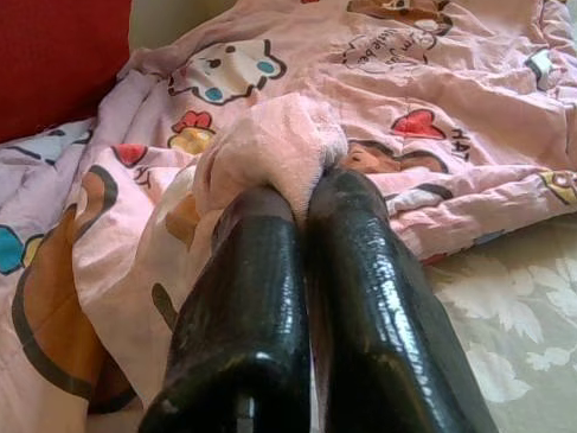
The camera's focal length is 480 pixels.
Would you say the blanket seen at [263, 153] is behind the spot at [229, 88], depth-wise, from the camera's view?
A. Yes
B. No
B
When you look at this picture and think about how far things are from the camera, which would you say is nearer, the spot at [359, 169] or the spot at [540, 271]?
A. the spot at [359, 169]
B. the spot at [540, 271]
B
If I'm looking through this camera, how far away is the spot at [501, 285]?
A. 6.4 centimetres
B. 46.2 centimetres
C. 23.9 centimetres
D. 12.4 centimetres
B
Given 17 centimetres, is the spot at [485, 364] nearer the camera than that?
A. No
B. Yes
A
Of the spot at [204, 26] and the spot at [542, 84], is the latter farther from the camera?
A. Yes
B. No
B
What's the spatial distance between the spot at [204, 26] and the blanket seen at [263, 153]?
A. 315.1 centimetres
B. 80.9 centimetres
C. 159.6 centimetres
B
